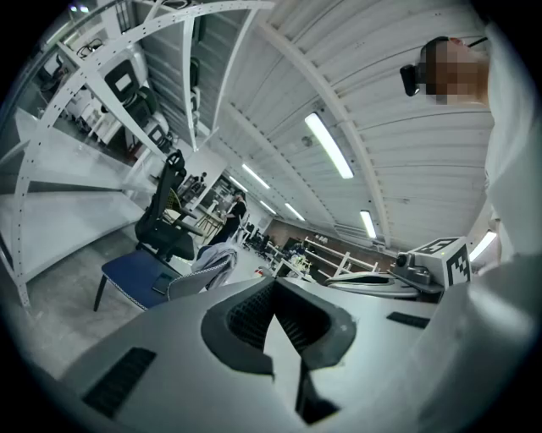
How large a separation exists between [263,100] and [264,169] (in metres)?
2.415

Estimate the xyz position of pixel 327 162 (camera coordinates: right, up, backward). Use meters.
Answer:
(1.133, 1.077, -2.423)

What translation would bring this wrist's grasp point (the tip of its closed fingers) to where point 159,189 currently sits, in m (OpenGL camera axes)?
(-0.839, 0.243, -0.643)

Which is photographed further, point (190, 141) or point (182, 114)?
point (190, 141)

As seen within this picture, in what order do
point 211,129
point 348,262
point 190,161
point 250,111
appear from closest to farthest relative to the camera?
point 211,129 < point 250,111 < point 348,262 < point 190,161

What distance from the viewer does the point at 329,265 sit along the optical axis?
404.0 centimetres

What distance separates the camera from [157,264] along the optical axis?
62.1cm

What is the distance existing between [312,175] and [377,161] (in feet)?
5.327

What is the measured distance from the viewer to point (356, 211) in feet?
10.215

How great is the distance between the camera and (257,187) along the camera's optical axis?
4978 mm

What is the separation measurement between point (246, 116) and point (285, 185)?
8.232 ft

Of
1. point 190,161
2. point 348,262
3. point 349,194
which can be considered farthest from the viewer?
point 190,161

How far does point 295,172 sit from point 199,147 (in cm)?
244.7

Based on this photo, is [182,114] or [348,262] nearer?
[182,114]

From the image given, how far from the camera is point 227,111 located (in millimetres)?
2318

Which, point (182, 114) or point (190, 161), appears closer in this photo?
point (182, 114)

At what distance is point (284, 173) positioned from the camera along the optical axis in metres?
3.787

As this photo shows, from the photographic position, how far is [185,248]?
102.0 cm

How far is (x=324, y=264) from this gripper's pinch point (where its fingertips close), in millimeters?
4755

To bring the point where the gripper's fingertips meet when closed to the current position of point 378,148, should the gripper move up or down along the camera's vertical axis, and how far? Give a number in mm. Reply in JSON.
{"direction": "up", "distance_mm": 1039}

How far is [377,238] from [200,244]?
4.869 metres

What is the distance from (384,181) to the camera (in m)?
1.837

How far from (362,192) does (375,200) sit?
1.245 ft

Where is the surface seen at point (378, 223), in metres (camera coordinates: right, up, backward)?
(2.863, -0.245, -2.859)

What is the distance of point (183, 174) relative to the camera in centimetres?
220.2

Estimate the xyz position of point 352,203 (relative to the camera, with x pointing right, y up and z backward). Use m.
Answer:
(2.078, 0.293, -2.996)

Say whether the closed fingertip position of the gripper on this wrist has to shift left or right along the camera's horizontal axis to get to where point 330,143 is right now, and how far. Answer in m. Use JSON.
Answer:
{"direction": "right", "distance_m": 0.814}
